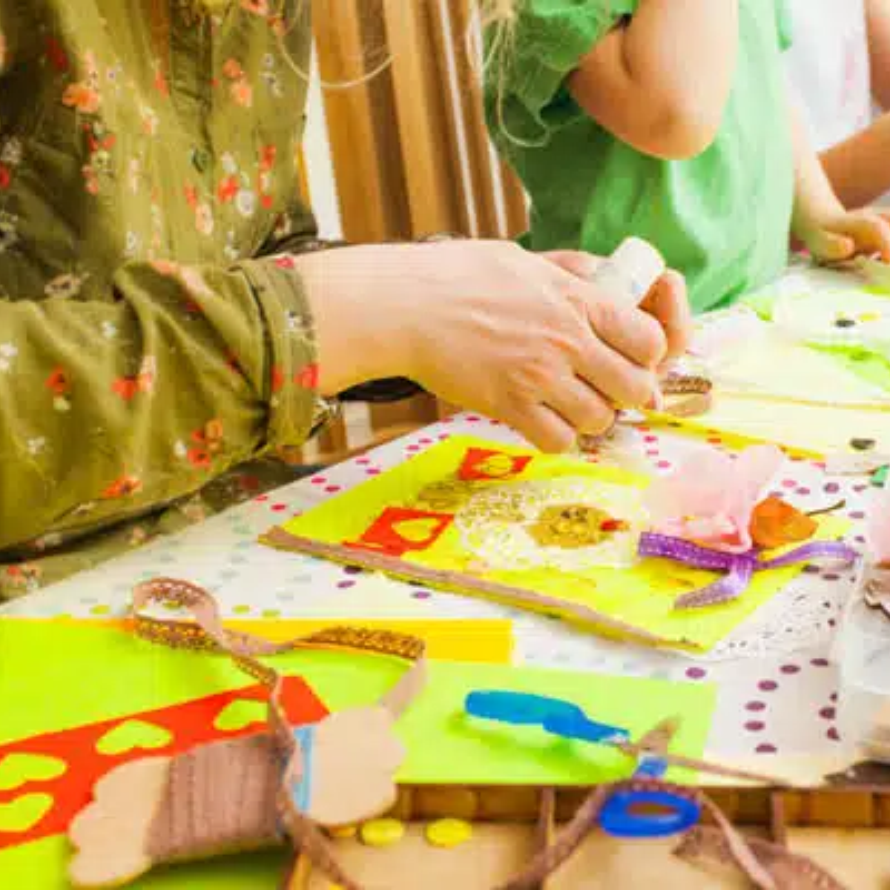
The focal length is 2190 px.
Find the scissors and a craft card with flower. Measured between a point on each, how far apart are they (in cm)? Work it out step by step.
Scissors: at (646, 753), depth ≈ 86.7 cm
Craft card with flower: at (579, 535), depth ≈ 106.4 cm
Offset across the image ≈ 8.7 cm
Depth offset = 106.4 − 86.7 = 19.7 cm
Distance = √(offset across the image² + depth offset²) = √(8.7² + 19.7²) = 21.5 cm
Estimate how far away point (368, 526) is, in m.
1.080
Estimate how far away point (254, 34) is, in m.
1.253
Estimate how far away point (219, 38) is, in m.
1.216
